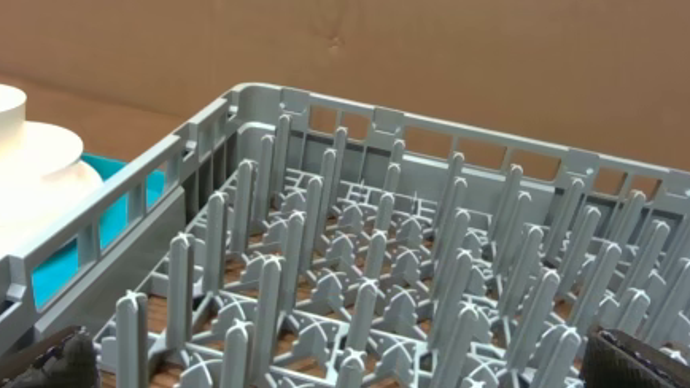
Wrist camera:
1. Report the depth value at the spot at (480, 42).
Around 53.5 cm.
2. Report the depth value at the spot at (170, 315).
Around 30.0 cm.
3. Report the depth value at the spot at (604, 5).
Around 49.5 cm.
